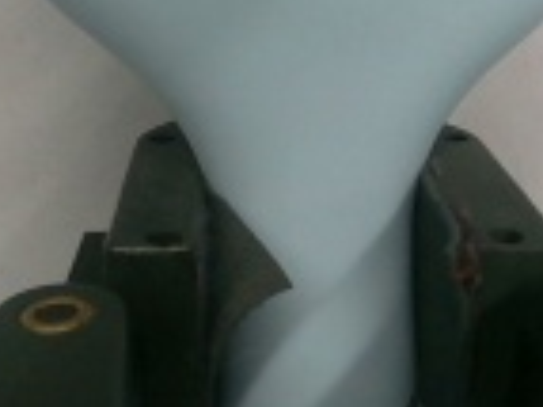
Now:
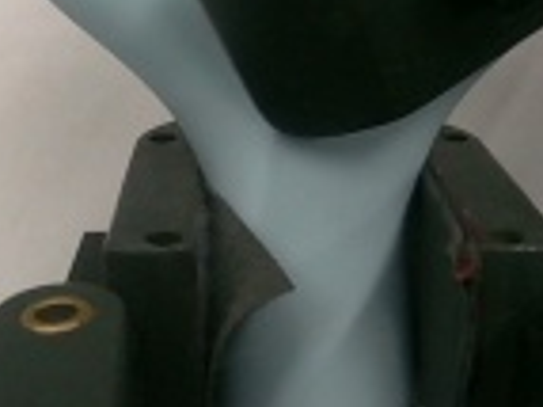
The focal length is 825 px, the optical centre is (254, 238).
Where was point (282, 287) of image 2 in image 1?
moved
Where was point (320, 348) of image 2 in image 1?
moved
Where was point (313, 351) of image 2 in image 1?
moved
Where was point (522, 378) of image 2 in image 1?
on the gripper
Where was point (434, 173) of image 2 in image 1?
on the gripper
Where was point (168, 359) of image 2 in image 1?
on the gripper
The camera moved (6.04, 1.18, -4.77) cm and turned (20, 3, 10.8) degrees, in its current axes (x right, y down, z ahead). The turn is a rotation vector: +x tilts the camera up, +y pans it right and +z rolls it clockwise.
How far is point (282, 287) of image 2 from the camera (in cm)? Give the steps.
Match in image 1: it moved, so can't triangulate
Depth by eye ~ 9.2 cm
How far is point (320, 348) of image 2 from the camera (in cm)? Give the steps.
Match in image 1: it moved, so can't triangulate
Depth by eye ~ 9.3 cm
